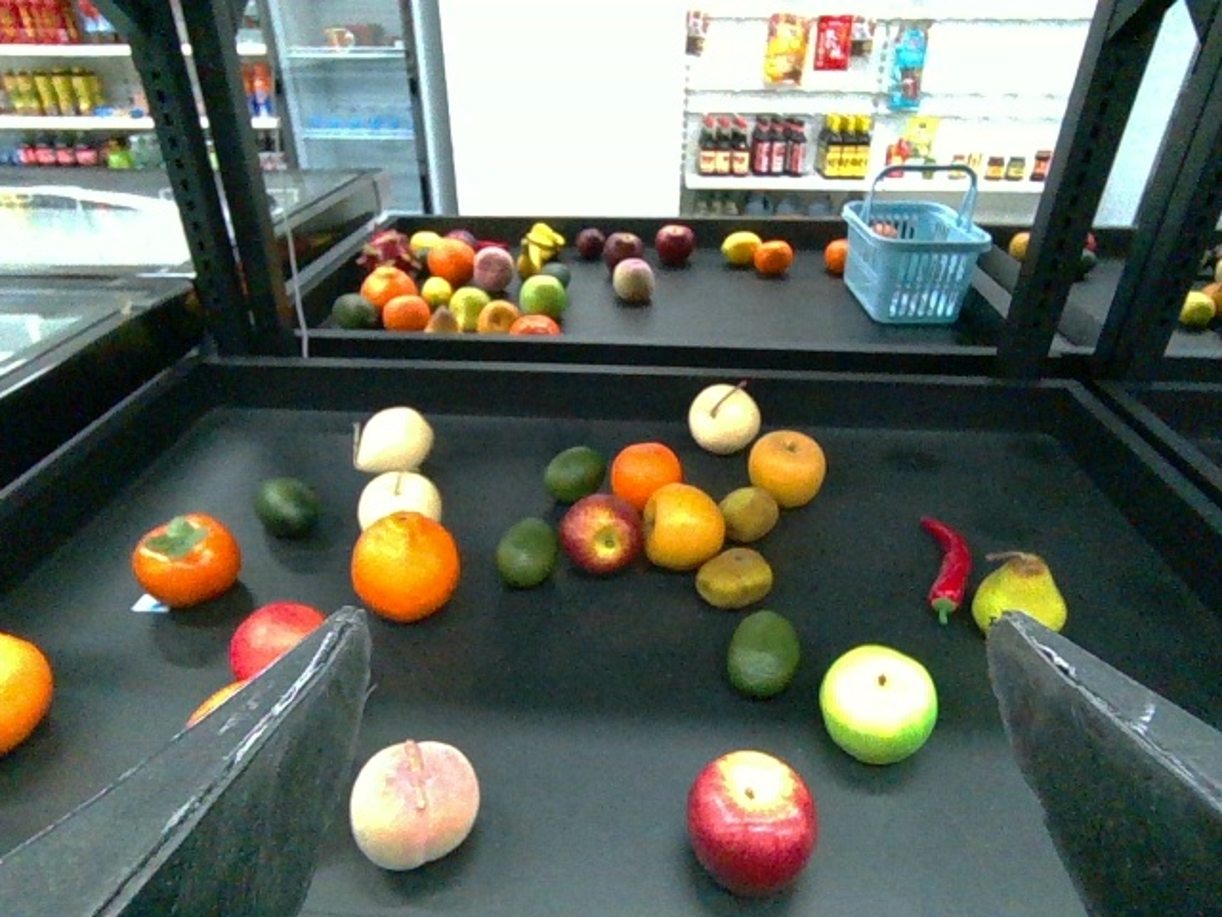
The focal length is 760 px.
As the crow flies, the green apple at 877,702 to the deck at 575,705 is 0.236 meters.
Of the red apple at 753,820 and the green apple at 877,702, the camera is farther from the green apple.
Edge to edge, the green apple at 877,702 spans 0.086 meters.
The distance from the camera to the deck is 0.624 meters.
